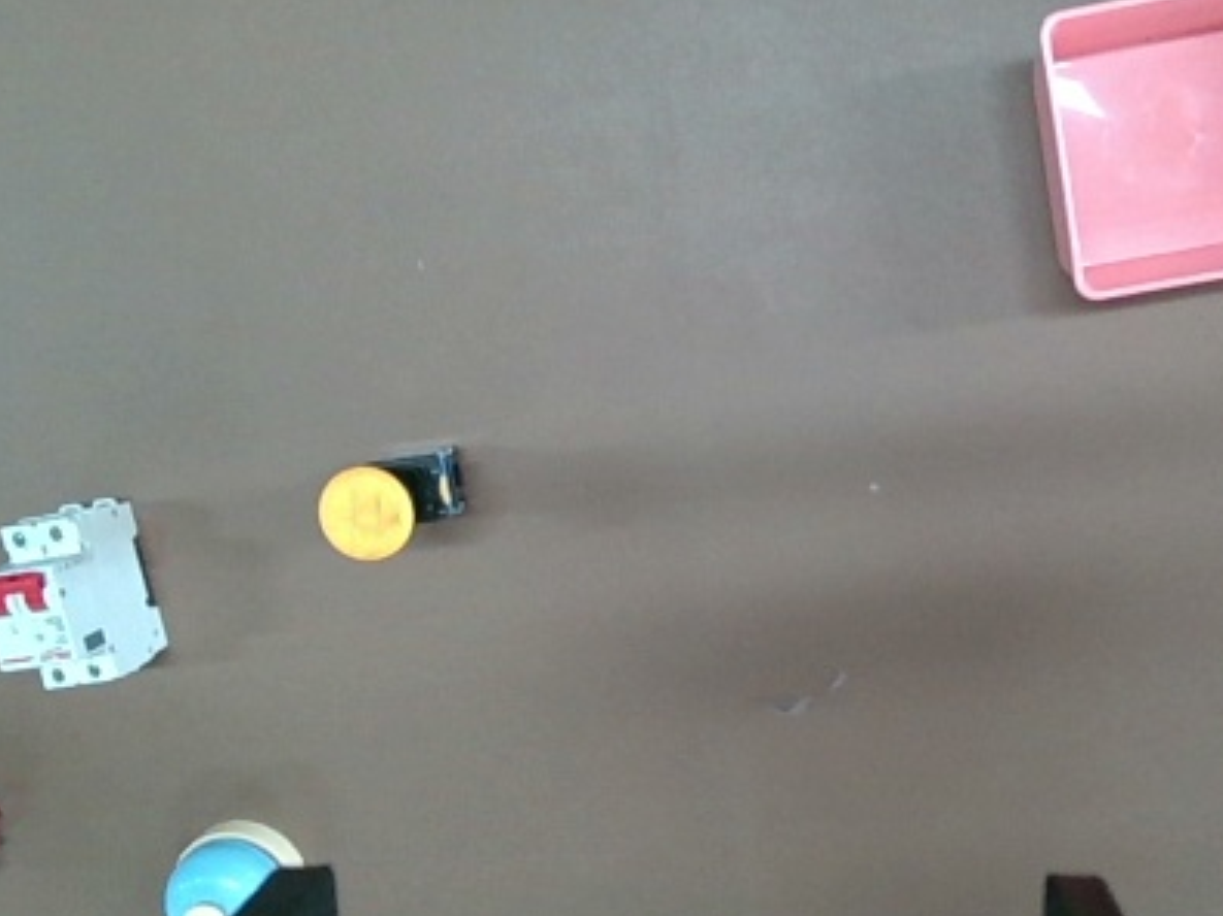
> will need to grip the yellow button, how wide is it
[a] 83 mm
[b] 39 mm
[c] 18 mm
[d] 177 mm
[b]
